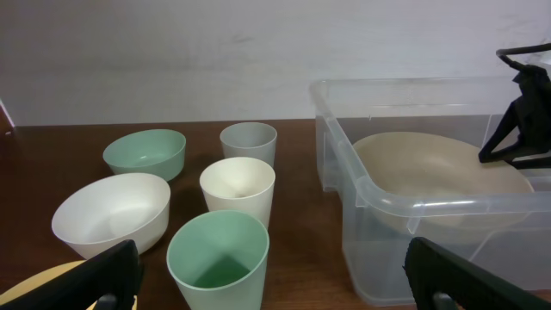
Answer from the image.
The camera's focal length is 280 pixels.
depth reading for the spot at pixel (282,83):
59 cm.
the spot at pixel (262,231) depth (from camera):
23 cm.
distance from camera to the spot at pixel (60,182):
44 cm.
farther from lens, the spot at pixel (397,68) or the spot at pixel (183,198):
The spot at pixel (397,68).
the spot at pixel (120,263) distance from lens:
8 cm.
